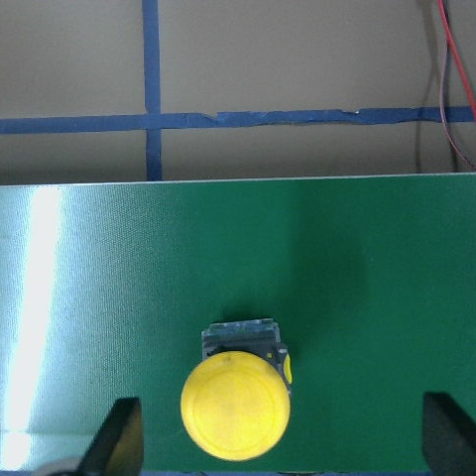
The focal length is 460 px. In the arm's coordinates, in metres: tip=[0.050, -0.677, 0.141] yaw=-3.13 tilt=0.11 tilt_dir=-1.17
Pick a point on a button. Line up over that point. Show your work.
Button: at (235, 405)
Where the gripper would land: (278, 393)
Offset right in the picture: about -0.016 m
Offset up in the picture: about -0.004 m
Picture right, in the arm's axes = (cos(yaw), sin(yaw)) = (cos(-3.13), sin(-3.13)) = (-1.000, -0.012)
Picture up, in the arm's axes = (-sin(yaw), cos(yaw)) = (0.012, -1.000)
Move = offset right * picture right + offset up * picture up = -0.016 * (-1.000, -0.012) + (-0.004) * (0.012, -1.000) = (0.016, 0.004) m
New position = tip + move = (0.050, -0.677) + (0.016, 0.004) = (0.066, -0.673) m
Distance to move = sqrt(0.016^2 + 0.004^2) = 0.016 m
Lined up already (within 0.02 m)? 0.016 < 0.02, so yes
